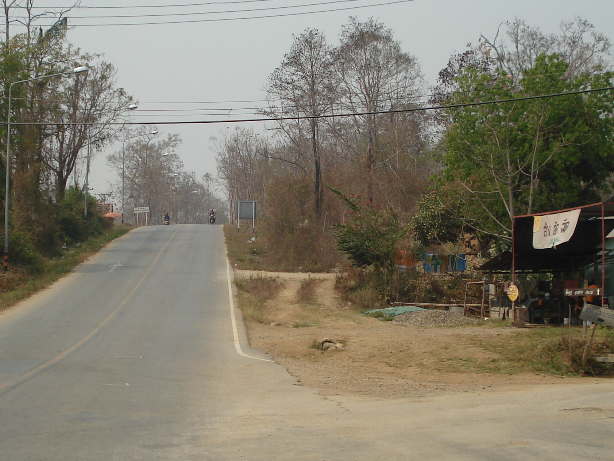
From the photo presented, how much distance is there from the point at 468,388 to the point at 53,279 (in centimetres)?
2798

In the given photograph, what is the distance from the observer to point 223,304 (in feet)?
103

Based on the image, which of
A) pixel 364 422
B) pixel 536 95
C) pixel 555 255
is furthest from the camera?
pixel 536 95

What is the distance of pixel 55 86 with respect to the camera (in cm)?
4964

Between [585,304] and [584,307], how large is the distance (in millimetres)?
652

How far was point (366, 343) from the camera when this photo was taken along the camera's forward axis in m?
20.7

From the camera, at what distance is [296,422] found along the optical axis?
10791mm

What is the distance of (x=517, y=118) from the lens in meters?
34.3

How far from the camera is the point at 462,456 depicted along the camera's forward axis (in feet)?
28.0

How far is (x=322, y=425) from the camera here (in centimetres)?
1057

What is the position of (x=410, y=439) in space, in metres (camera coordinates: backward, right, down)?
(-9.44, 1.24, 2.51)

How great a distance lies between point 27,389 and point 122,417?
2.99m

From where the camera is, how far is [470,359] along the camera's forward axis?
18.2 m

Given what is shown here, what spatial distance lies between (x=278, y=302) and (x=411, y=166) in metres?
18.5

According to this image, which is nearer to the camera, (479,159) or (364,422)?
(364,422)

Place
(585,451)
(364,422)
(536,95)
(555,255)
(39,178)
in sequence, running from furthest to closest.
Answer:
(39,178), (536,95), (555,255), (364,422), (585,451)

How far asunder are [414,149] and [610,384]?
125ft

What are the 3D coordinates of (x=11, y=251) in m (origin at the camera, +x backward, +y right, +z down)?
(-39.24, -15.11, 1.10)

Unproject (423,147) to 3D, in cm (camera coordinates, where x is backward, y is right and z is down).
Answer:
(-5221, 773, -553)

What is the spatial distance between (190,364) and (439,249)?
80.9ft

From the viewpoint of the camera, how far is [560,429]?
9.96 m

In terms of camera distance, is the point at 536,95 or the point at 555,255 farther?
the point at 536,95

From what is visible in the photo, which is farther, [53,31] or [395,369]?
[53,31]
